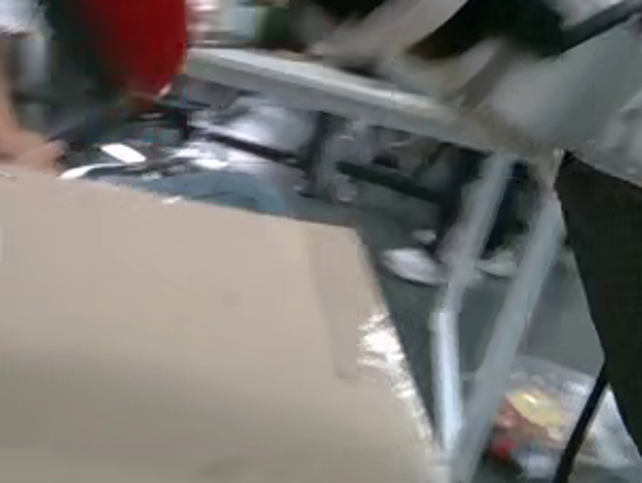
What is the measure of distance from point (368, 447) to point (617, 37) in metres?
0.224

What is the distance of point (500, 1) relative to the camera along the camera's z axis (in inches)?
9.47

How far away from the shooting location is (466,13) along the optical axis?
9.54 inches

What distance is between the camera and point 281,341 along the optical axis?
1.540 feet

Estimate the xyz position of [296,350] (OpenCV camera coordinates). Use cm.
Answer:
(-1.4, 5.6, 46.5)

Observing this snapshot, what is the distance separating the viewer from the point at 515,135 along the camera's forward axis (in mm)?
264

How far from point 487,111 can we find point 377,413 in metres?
0.212

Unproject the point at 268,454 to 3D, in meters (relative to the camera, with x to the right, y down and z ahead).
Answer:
(-0.023, 0.091, 0.381)

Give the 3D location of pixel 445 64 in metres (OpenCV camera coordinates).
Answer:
(0.036, -0.053, 0.252)

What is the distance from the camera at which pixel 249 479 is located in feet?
1.188

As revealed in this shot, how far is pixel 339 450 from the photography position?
15.69 inches

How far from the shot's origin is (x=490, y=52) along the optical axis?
0.823 ft

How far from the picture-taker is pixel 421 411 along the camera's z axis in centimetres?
44.7

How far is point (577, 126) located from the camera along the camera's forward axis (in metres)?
0.264
